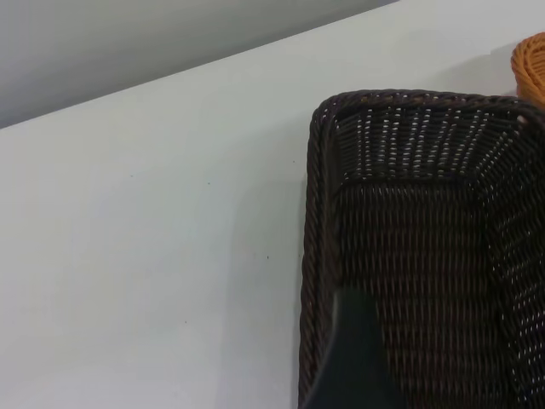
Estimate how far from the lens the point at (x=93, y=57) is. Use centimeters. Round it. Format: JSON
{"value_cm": 65}
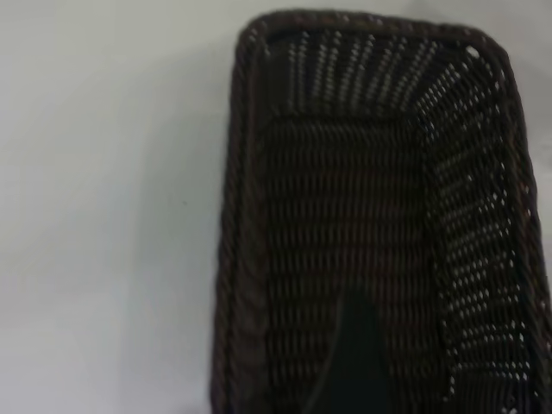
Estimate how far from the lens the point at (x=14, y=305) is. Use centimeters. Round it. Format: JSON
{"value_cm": 39}
